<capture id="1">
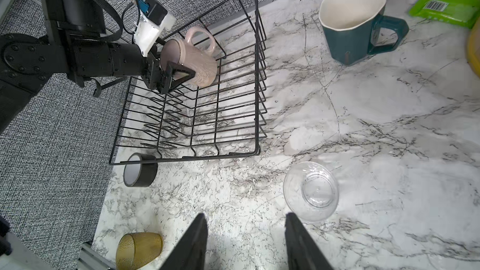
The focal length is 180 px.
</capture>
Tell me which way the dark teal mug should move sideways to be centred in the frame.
left
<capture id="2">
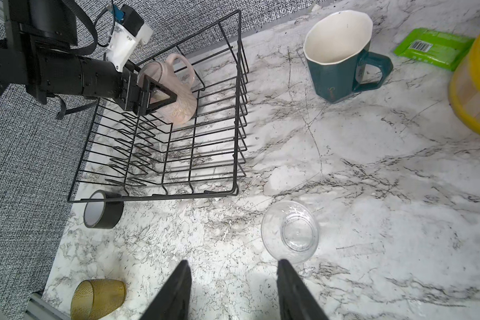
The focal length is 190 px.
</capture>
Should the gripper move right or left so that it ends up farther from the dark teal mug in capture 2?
left
